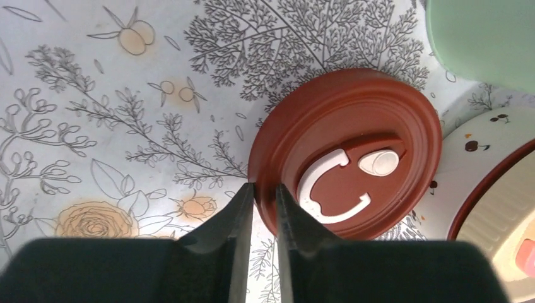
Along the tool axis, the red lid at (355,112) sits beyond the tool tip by 2.1 centimeters.
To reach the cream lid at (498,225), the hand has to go right.
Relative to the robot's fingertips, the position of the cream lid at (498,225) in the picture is lower.
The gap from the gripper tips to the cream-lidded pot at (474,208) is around 11.4 centimeters.
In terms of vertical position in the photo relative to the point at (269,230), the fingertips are further up.
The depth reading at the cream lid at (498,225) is 13.5 centimeters.
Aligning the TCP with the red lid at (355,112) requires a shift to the right.
